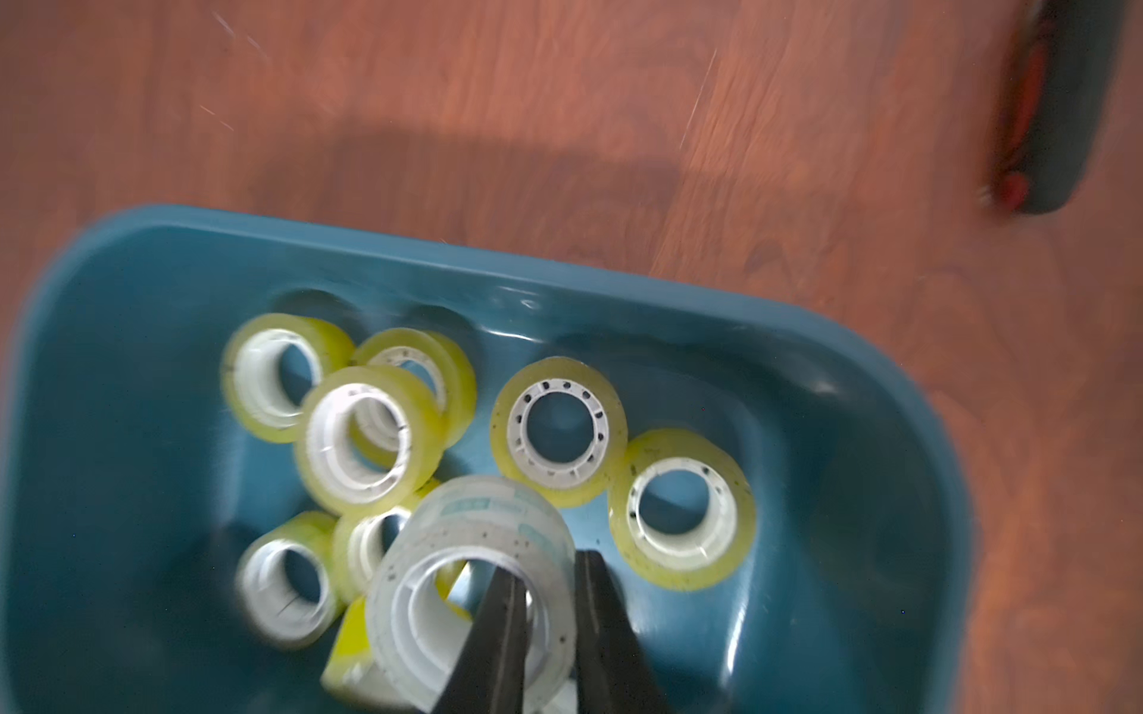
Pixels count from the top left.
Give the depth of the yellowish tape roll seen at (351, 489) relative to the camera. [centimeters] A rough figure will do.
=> It's roughly 14 centimeters from the lens.
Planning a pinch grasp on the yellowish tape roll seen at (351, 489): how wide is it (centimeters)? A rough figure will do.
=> roughly 5 centimeters
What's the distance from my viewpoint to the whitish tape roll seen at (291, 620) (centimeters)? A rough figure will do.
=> That's 16 centimeters.
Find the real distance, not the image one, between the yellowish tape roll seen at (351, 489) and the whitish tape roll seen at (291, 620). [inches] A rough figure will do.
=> Around 3 inches.
